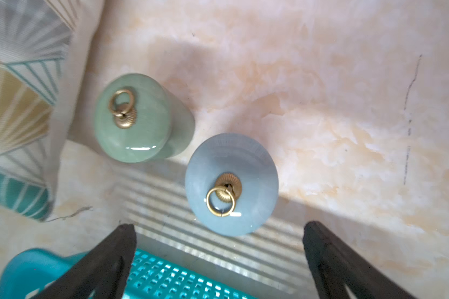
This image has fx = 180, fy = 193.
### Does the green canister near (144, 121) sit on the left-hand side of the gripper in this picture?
Yes.

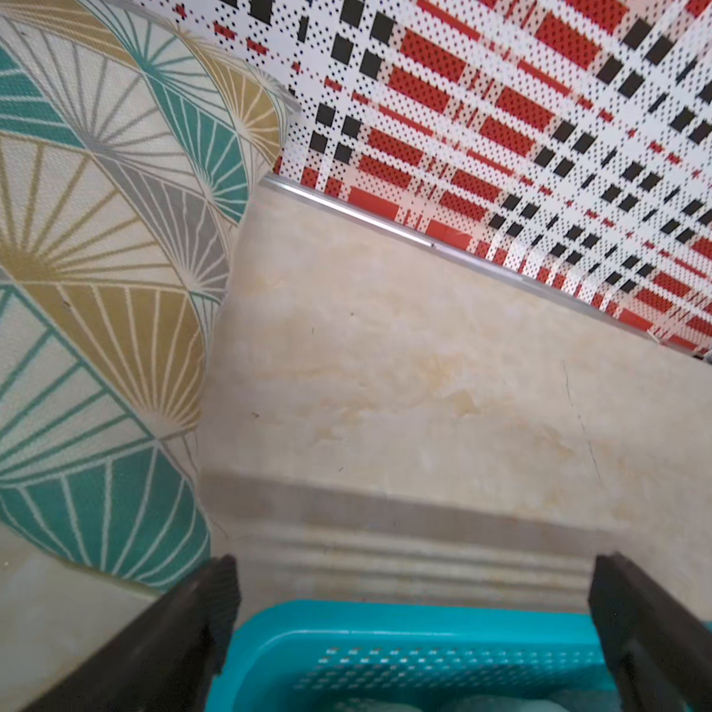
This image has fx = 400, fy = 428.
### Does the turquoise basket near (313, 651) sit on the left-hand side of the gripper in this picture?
Yes.

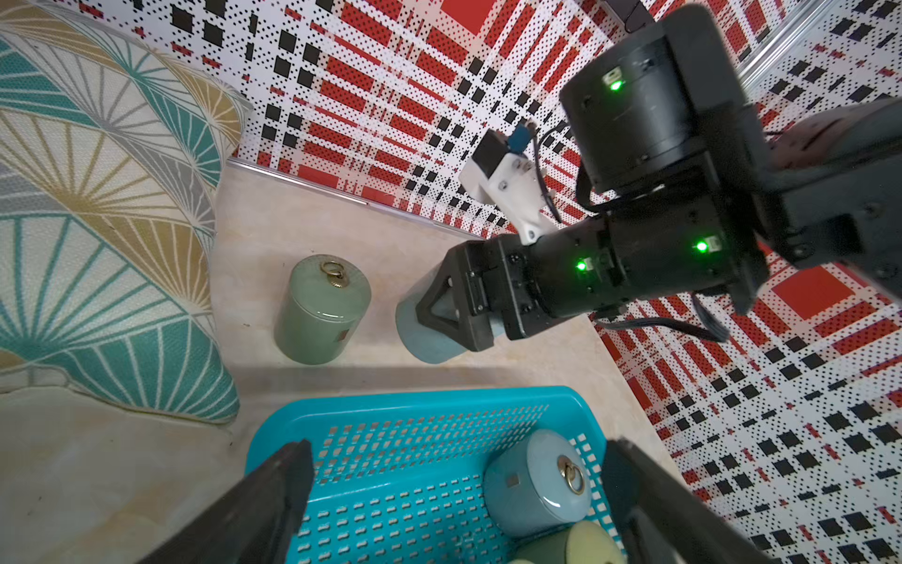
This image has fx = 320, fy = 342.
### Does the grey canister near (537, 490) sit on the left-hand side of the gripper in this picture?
No.

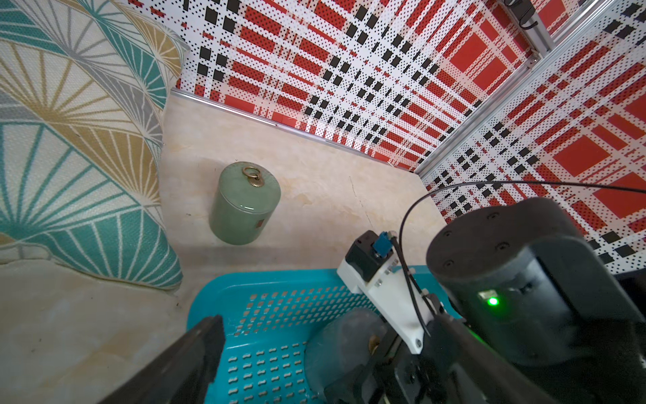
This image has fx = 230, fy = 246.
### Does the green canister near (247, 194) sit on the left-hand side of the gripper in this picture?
Yes.

